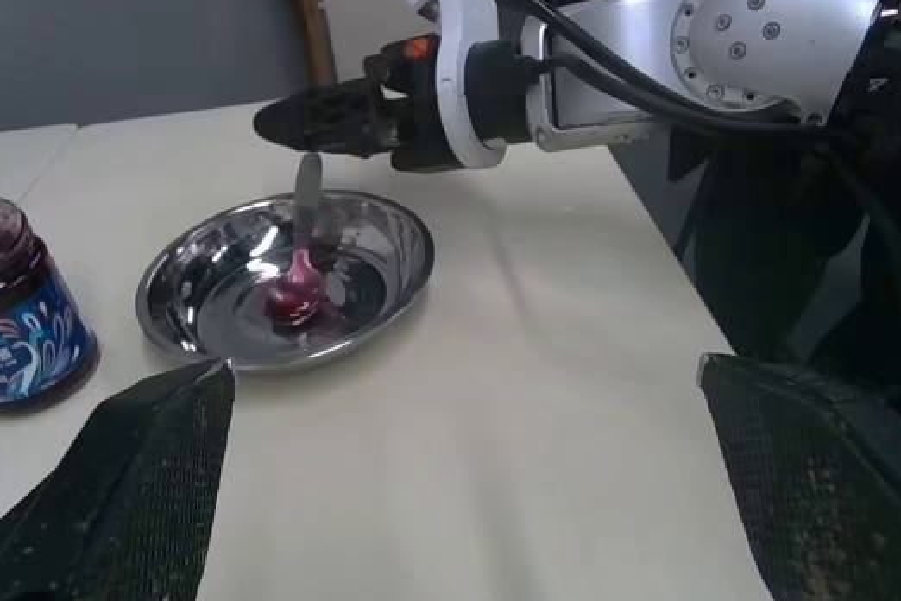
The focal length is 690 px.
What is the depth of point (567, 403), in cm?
26.6
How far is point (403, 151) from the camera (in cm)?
31.6
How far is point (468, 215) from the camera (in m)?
0.383
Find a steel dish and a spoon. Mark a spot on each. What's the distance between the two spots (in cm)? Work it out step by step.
Steel dish: at (192, 273), depth ≈ 33.4 cm
Spoon: at (304, 247), depth ≈ 33.7 cm
Gap in the image plane ≈ 5.6 cm
Depth gap = 33.7 - 33.4 = 0.3 cm
Distance = √(gap in the image plane² + depth gap²) = √(5.6² + 0.3²) = 5.6 cm
